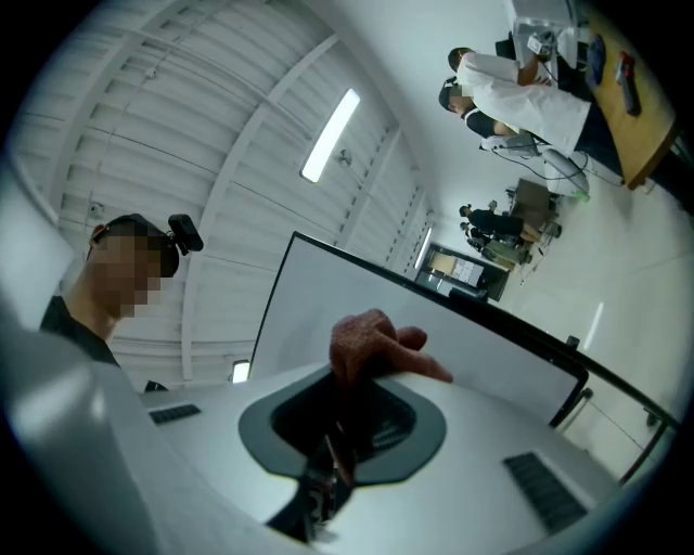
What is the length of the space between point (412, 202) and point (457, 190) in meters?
1.07

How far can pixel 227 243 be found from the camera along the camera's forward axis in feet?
4.56

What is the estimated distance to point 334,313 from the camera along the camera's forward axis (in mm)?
456

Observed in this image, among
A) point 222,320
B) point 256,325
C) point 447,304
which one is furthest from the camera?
point 256,325

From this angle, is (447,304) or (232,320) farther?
(232,320)

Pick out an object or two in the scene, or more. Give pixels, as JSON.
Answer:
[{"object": "cloth", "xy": [363, 336]}]

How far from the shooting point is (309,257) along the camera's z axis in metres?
0.55

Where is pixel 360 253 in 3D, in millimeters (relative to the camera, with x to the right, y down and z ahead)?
(286, -423, 2978)

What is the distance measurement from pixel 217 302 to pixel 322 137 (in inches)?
78.34

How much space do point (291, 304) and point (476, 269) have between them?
5.15 metres

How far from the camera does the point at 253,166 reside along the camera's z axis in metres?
1.27

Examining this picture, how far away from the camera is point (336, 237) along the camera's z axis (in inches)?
95.26

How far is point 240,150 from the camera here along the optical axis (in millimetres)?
1051

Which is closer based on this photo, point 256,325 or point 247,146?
point 247,146

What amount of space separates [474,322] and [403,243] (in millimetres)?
3707

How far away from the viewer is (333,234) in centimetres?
235.5

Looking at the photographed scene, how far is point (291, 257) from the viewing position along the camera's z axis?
2.037 feet

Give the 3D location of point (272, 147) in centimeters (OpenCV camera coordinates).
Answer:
(-71.7, -127.5, 130.4)
